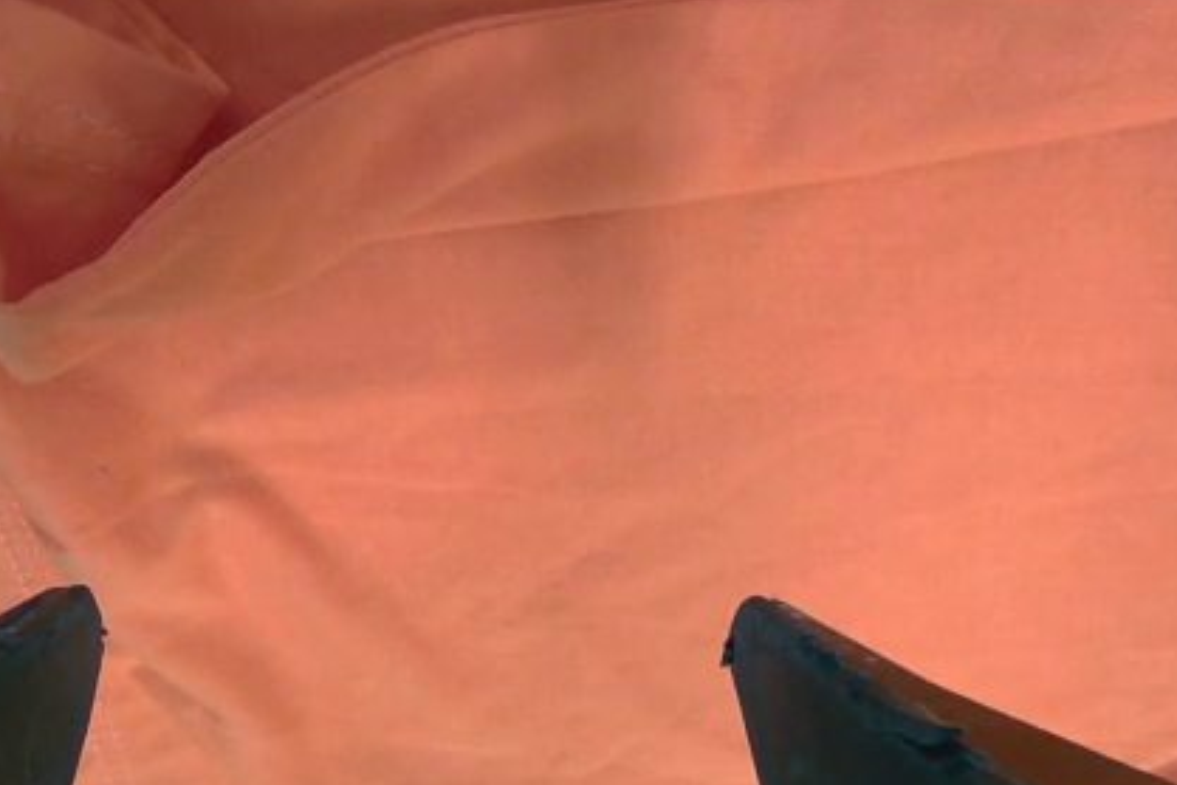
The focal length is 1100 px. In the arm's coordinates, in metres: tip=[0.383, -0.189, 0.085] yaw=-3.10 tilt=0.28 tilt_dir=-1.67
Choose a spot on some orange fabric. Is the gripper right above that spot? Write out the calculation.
Orange fabric: pixel (444, 238)
Going straight down, the gripper lands at: (408, 359)
Error right in the picture ≈ 0.006 m
Error up in the picture ≈ 0.025 m
Picture right, in the arm's axes = (cos(yaw), sin(yaw)) = (cos(-3.10), sin(-3.10)) = (-0.999, -0.042)
Picture up, in the arm's axes = (-sin(yaw), cos(yaw)) = (0.042, -0.999)
Move = error right × picture right + error up × picture up = 0.006 × (-0.999, -0.042) + 0.025 × (0.042, -0.999) = (-0.005, -0.025) m
New position = tip + move = (0.383, -0.189) + (-0.005, -0.025) = (0.378, -0.214) m
Distance to move = √((-0.005)² + (-0.025)²) = 0.025 m
Lined up (within 0.02 m)? 0.025 ≥ 0.02, so no
